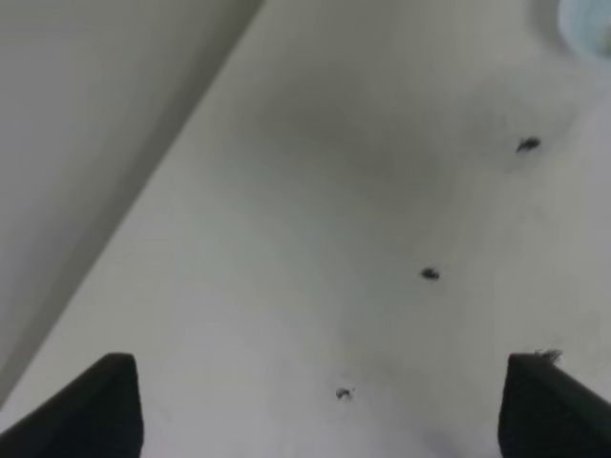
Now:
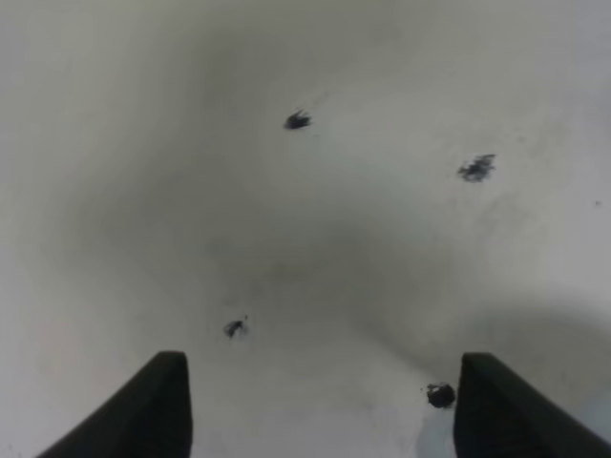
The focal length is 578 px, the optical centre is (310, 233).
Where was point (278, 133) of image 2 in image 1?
[416, 277]
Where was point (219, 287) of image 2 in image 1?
[341, 363]
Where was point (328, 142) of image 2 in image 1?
[449, 298]
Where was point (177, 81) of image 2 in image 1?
[356, 214]
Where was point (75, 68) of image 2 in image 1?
[288, 176]
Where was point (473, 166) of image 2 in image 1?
[544, 356]
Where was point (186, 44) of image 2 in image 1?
[371, 192]
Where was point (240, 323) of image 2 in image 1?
[347, 392]
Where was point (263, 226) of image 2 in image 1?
[385, 335]
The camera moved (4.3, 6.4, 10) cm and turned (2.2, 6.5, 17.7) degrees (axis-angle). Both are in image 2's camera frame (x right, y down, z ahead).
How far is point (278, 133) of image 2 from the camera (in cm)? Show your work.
In image 1: (416, 277)
Lens distortion: small
With the camera's turn undone = (416, 277) rotated by (-2.2, -6.5, -17.7) degrees = (362, 274)
Disparity in y = 274 - 133 = 141 px
Pixels from centre = 274 - 233 = 41 px
Depth = (focal length * move down - pixels from centre * move ahead) / disparity = (578 * 6.4 - 41 * 10) / 141 = (3699.2 - 410) / 141 = 3289.2 / 141 = 23.3 cm
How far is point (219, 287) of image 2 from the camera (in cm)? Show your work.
In image 1: (341, 363)
Lens distortion: small
With the camera's turn undone = (341, 363) rotated by (-2.2, -6.5, -17.7) degrees = (318, 380)
Disparity in x = 318 - 219 = 99 px
Pixels from centre = 318 - 310 = 8 px
Depth = (focal length * move right - pixels from centre * move ahead) / disparity = (578 * 4.3 - 8 * 10) / 99 = (2485.4 - 80) / 99 = 2405.4 / 99 = 24.3 cm
